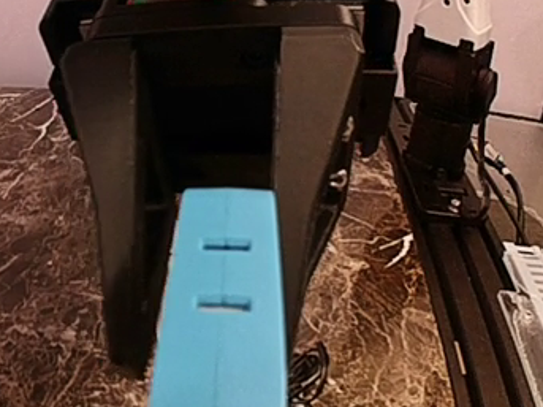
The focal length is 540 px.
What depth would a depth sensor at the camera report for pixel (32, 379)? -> About 0.284 m
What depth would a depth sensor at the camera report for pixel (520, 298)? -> About 0.391 m
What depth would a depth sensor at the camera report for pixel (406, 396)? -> About 0.311 m
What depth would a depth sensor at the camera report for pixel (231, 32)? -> About 0.128 m
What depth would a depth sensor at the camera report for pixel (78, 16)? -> About 0.144 m
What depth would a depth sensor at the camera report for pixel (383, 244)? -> About 0.443 m
